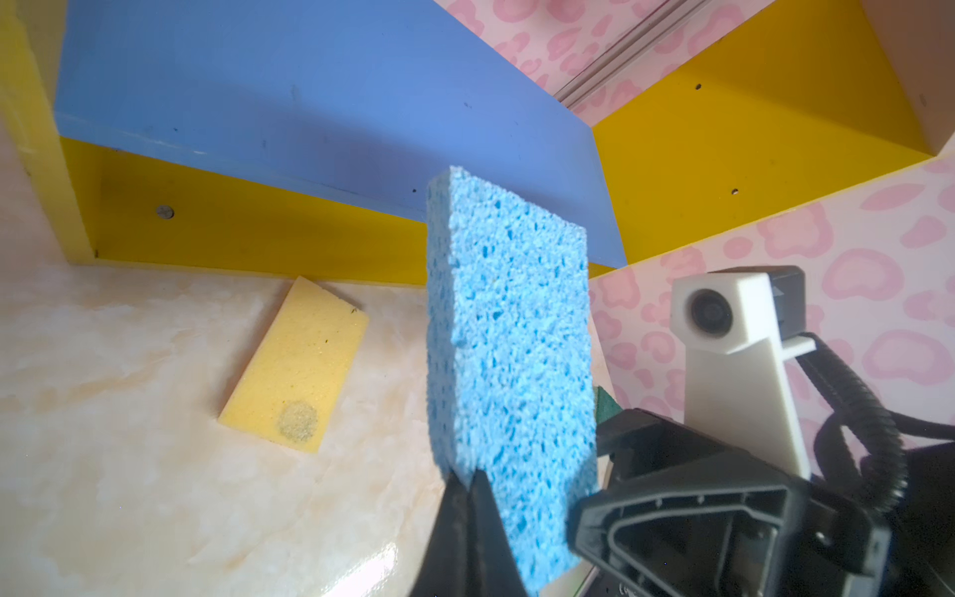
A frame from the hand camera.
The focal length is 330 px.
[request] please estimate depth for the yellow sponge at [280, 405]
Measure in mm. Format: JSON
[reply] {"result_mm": 243}
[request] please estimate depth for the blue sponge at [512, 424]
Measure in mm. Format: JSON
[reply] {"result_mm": 102}
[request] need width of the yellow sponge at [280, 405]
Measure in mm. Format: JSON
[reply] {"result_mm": 67}
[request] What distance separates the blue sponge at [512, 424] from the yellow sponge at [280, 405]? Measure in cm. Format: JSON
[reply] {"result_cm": 20.9}
